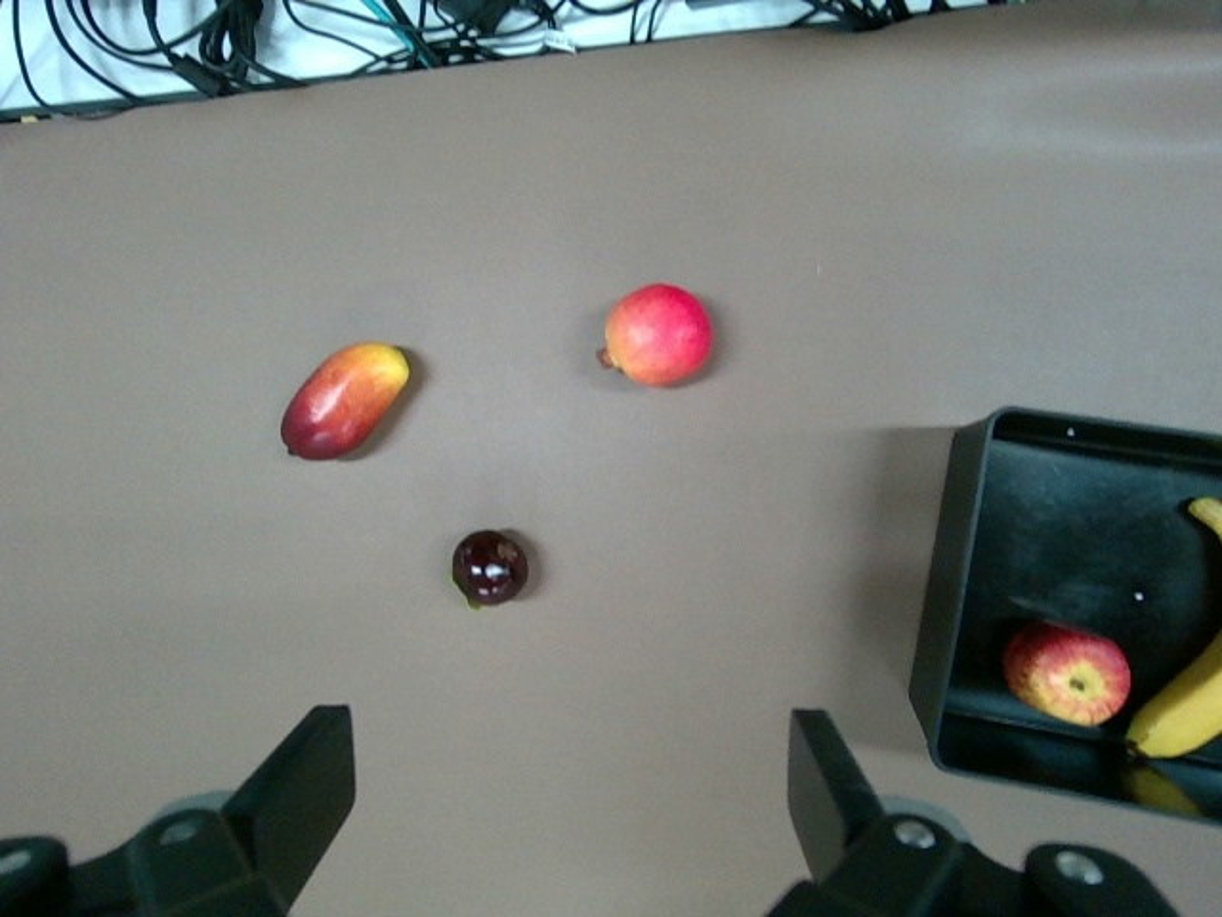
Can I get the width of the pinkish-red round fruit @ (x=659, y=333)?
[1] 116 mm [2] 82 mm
2
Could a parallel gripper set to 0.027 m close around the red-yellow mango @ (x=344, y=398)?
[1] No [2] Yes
1
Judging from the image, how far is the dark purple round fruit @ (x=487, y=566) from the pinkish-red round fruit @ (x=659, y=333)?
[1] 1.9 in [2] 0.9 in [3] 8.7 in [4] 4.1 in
3
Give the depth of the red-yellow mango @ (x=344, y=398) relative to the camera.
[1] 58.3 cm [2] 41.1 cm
1
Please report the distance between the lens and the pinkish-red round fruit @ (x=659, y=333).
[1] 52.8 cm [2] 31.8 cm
1
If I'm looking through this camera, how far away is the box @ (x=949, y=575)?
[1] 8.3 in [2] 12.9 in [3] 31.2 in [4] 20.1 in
4
